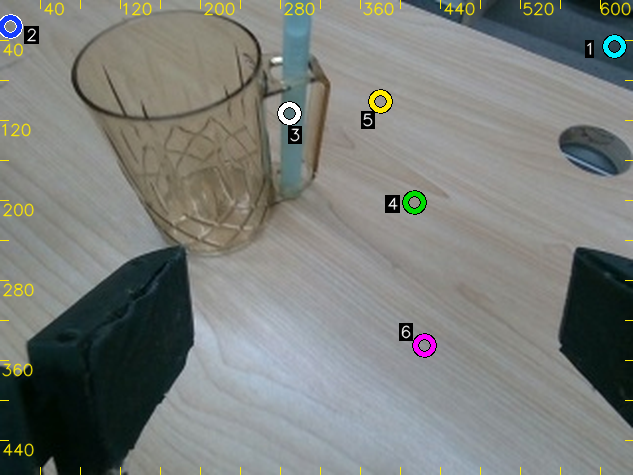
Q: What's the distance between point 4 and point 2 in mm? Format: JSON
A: {"result_mm": 375}
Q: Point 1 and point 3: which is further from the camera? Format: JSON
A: {"result": "point 1"}
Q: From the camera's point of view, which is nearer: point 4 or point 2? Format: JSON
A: {"result": "point 4"}
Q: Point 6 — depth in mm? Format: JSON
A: {"result_mm": 213}
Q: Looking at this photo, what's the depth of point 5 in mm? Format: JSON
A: {"result_mm": 318}
